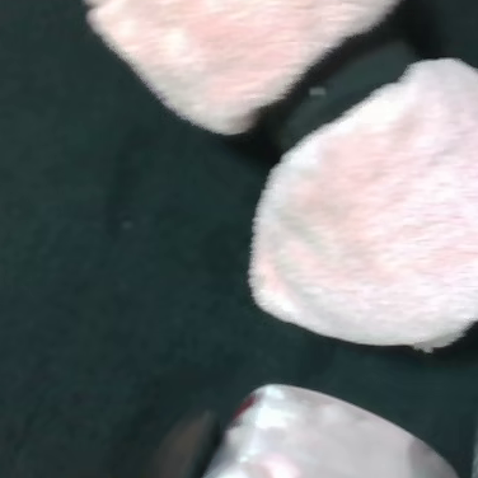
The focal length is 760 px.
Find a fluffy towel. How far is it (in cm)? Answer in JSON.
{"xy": [416, 214], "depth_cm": 23.6}
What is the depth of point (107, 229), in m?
0.308
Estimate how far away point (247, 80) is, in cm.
24.1
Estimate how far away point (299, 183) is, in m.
0.245
